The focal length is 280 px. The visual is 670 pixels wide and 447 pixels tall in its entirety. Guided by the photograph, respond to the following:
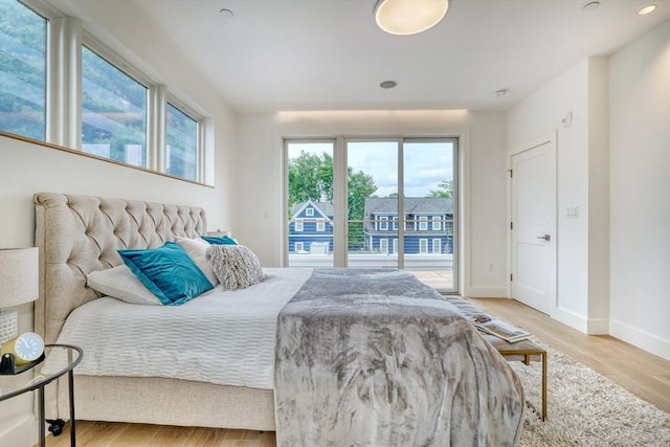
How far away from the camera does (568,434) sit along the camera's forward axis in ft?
4.58

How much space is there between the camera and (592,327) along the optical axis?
8.77ft

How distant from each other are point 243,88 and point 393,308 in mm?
3032

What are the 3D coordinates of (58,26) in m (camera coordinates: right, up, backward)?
(-1.59, 1.13, -1.62)

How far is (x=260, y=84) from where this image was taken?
315 centimetres

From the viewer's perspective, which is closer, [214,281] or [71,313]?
[71,313]

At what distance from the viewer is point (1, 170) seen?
4.08 feet

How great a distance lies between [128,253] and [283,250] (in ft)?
8.61

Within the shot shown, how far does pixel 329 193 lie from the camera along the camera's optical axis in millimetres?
4168

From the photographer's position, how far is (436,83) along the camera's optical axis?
3.14 m

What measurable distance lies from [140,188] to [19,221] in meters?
0.81

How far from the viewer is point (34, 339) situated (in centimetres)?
105

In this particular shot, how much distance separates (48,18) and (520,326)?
4358 millimetres

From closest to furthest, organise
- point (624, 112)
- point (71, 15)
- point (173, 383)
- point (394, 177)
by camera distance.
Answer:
point (173, 383)
point (71, 15)
point (624, 112)
point (394, 177)

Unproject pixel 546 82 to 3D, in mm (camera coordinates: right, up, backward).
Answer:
(2386, 1591, -3174)

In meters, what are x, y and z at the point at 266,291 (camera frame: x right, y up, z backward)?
(-0.43, -0.43, -1.77)

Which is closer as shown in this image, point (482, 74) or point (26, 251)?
point (26, 251)

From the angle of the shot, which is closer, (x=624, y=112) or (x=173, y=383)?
(x=173, y=383)

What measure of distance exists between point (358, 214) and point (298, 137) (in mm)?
1421

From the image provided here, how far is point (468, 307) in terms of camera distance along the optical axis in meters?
1.88

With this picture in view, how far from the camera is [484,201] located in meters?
3.97

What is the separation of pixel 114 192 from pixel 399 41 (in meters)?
2.47

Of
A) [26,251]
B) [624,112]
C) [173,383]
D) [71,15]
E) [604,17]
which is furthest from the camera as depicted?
[624,112]
